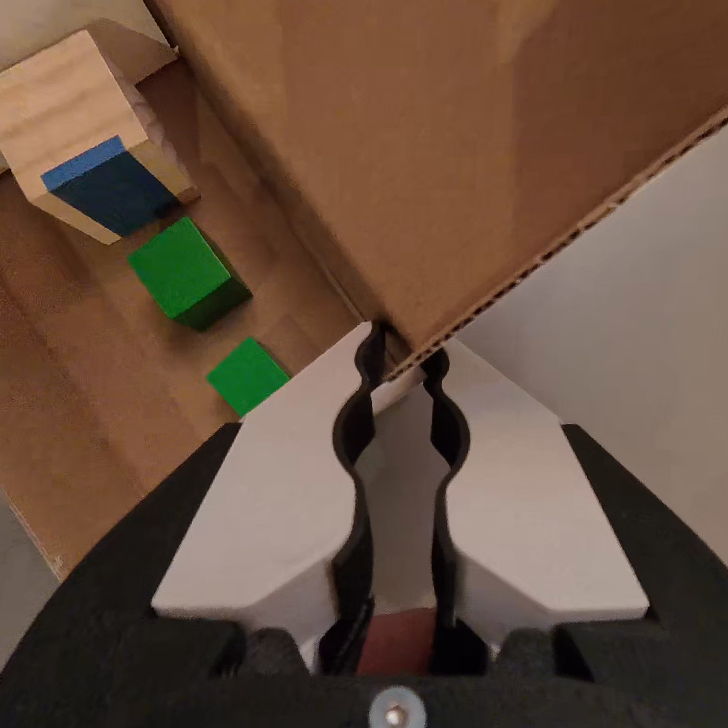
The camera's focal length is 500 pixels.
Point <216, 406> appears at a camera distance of 18 cm.
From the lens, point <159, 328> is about 19 cm away.
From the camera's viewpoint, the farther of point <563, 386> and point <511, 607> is point <563, 386>.
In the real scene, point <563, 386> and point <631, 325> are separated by 3 cm, point to point.
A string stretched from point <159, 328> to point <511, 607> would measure 16 cm.
